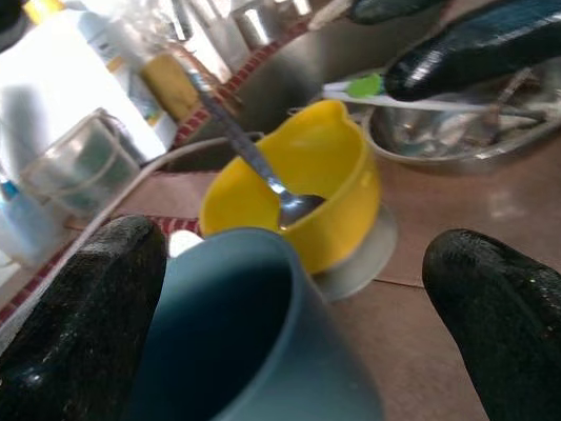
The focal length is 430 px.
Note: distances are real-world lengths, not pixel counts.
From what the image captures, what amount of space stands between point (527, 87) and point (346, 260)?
173mm

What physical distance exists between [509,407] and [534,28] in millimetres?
94

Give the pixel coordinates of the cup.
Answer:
(242, 367)

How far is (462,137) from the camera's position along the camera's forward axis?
0.28 m

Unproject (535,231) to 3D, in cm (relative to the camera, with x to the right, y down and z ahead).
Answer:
(12.7, 1.0, 21.5)

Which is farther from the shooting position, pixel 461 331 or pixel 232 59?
pixel 232 59

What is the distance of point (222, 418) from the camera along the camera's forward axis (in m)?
0.11

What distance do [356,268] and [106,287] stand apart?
0.19 meters

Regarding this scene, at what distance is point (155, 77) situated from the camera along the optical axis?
0.62 meters

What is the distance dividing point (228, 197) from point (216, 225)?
2.9 centimetres

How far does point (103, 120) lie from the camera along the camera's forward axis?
50.7 centimetres

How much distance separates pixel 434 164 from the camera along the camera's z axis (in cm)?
25.2

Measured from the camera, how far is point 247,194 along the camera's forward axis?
281mm

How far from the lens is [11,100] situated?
0.51m

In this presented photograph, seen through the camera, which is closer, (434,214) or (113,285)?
(113,285)

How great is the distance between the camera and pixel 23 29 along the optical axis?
1.674 feet

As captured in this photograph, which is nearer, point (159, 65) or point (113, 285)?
point (113, 285)

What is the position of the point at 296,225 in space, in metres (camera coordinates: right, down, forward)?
(0.008, 0.008, 0.210)
